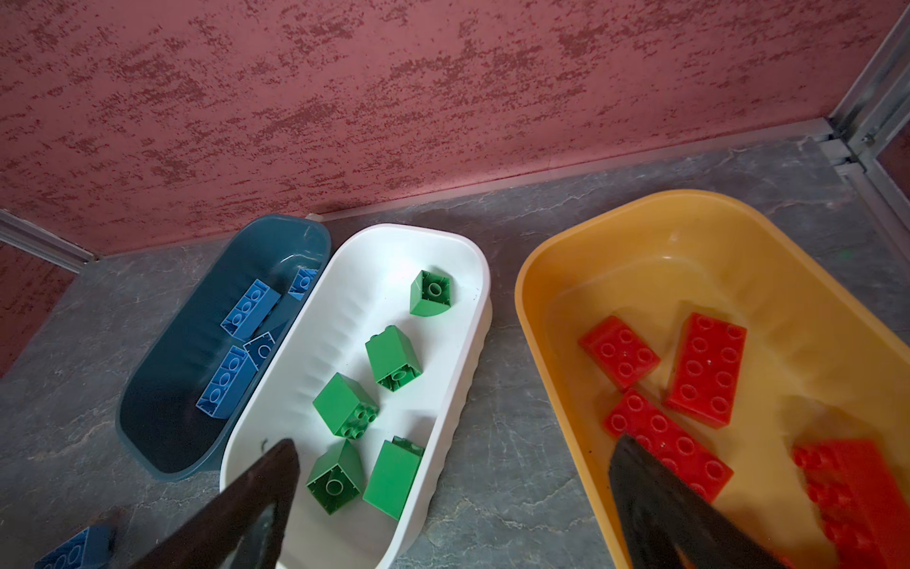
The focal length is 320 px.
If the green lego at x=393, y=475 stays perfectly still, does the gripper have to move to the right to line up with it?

Nope

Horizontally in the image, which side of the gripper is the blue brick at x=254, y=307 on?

Left

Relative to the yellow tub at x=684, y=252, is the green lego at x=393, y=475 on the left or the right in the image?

Left

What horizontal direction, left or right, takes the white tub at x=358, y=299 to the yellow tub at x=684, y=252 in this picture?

Right

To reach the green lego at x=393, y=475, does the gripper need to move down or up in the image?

Down

